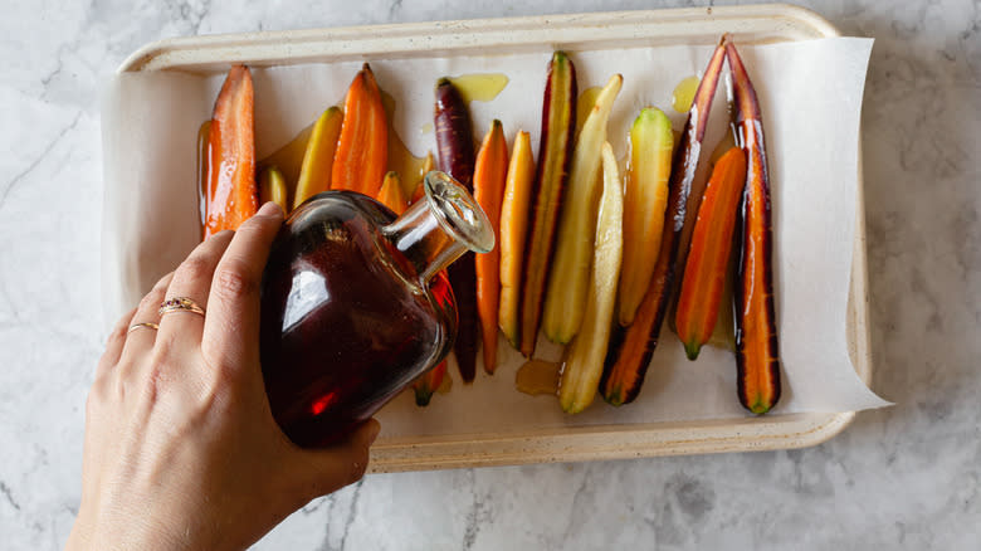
Physically, the parchment paper seen at [650, 76] is about 39.3 centimeters in length.
The glass bottle seen at [361, 302] is roughly 7.6 centimeters across.
Relative to the camera, the glass bottle seen at [361, 302] sits at a depth of 32.8 centimeters.
The camera depth at the halved carrot seen at [753, 257] is 46.8 centimeters.
The segment joining the parchment paper seen at [650, 76] and the halved carrot seen at [753, 257] has a length of 11.1 centimeters.
